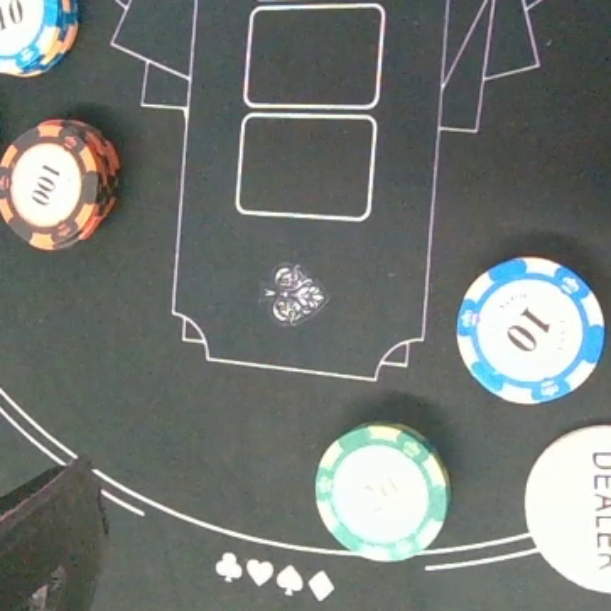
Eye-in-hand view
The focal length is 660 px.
Query: A lid slides in horizontally and hides the green-rimmed chip at (380, 481) only after hiding the white label at (601, 486). From which side of the image does it enter: left or right?
Result: Right.
Query: Placing a thin print of this photo face up on a lightbox and looking down, which side would the white label at (601, 486) appear on: right or left?
Result: Right.
Query: If this image had been mistakenly mirrored left-to-right, on which side of the blue-and-white chip at (530, 318) would the green-rimmed chip at (380, 481) appear, right or left?
Result: Right.
Query: Which edge of the image, right or left, is the blue-and-white chip at (530, 318) closer to than the gripper is?
Result: Right.
Query: If y increases upward from the bottom of the image, is the y of the green-rimmed chip at (380, 481) minus the y of the blue-and-white chip at (530, 318) negative or positive?
Result: Negative.
